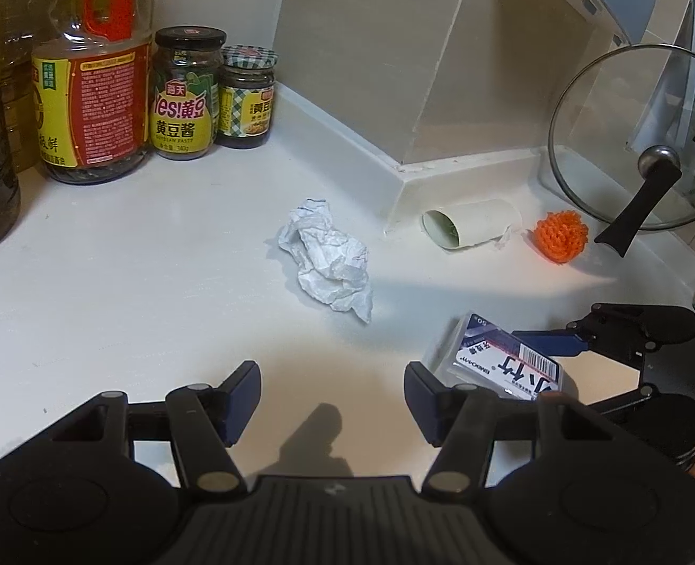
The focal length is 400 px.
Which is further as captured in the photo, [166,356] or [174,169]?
[174,169]

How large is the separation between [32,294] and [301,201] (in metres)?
0.238

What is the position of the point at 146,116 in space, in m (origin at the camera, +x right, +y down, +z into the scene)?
(-0.185, -0.153, 0.308)

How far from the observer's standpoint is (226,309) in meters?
0.244

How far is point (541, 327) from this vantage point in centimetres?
31.3

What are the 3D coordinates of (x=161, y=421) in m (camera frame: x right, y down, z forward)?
(-0.047, 0.036, 0.089)

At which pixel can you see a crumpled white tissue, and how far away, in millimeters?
(329, 261), 257 millimeters

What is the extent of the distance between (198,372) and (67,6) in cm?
28.8

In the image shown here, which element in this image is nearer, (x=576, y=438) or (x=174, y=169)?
(x=576, y=438)

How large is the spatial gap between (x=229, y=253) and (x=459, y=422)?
0.232 m

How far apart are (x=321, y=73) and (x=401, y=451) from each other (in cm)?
33.8

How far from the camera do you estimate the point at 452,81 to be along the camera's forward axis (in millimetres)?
282

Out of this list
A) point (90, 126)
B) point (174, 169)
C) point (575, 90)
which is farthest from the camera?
point (575, 90)

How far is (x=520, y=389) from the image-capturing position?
21.8cm

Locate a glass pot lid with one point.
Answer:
(647, 139)

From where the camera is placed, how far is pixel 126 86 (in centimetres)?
25.4

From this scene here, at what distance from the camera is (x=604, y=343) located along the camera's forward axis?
219 mm

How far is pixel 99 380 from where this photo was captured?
184 millimetres

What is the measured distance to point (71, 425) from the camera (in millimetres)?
71
